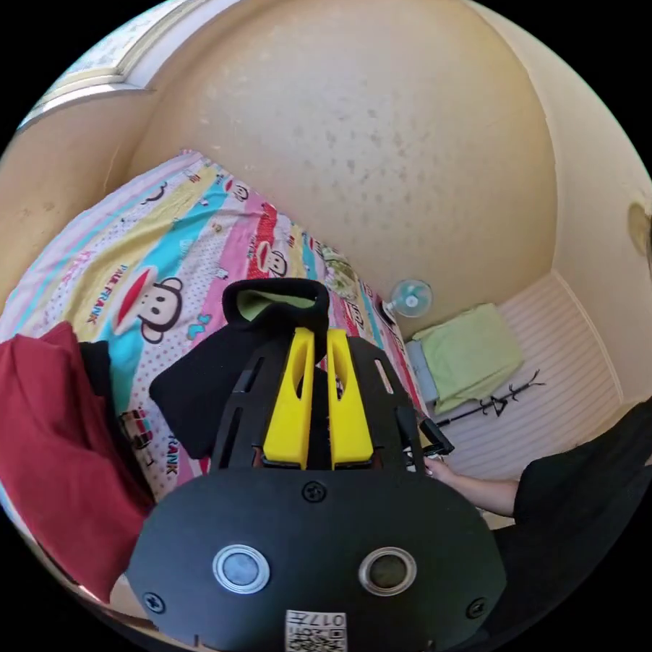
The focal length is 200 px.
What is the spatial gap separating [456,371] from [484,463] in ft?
3.51

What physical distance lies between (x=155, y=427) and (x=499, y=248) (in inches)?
88.52

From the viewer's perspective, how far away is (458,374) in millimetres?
1710

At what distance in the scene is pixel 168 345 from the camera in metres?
0.33

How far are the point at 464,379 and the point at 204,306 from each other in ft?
6.95

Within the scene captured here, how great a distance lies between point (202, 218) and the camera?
0.56 meters

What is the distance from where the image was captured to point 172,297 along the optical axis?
37.9 centimetres

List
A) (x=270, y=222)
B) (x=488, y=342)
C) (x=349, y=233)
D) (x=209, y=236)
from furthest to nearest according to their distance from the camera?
(x=488, y=342), (x=349, y=233), (x=270, y=222), (x=209, y=236)

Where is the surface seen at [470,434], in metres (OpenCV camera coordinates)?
(1.528, 1.133, 1.631)

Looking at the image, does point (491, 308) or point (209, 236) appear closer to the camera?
point (209, 236)

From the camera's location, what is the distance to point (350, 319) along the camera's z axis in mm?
1036

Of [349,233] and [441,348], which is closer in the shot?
[349,233]

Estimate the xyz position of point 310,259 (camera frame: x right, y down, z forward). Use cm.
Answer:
(-8.1, -34.8, 103.6)

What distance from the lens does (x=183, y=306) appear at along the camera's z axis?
0.39 metres

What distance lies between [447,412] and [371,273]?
1689mm

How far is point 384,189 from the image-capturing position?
3.266ft

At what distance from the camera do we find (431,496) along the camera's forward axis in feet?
0.14
